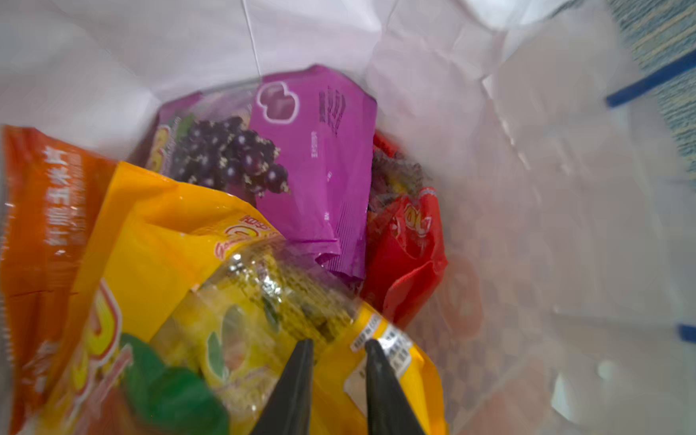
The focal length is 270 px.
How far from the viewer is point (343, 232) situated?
161 millimetres

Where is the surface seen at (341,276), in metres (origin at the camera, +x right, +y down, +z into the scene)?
(-0.005, 0.032, 0.161)

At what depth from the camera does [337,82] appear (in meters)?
0.171

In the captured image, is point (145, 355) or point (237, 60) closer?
point (145, 355)

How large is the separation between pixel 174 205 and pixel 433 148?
0.157 metres

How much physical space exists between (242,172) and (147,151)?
0.104 m

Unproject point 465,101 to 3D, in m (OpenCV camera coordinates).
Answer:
(0.066, -0.062, 0.150)

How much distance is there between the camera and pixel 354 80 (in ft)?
0.610

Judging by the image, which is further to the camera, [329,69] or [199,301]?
[329,69]

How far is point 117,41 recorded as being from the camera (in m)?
0.134

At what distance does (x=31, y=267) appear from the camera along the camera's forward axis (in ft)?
0.448

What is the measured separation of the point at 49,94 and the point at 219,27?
97 mm

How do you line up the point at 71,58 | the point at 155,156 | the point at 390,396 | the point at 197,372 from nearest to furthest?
the point at 390,396 < the point at 197,372 < the point at 71,58 < the point at 155,156

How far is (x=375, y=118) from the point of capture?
191 millimetres

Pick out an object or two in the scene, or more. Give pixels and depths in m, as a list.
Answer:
- crinkly yellow snack packet [286, 299]: 0.096 m

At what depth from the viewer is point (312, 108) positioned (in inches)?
6.25

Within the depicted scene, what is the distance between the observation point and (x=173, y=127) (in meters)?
0.169

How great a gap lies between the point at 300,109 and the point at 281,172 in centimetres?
4.0
